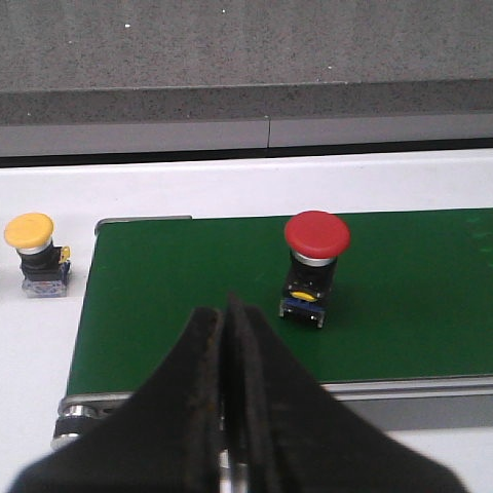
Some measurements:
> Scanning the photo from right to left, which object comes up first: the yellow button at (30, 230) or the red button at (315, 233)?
The red button.
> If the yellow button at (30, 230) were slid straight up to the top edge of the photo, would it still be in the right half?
No.
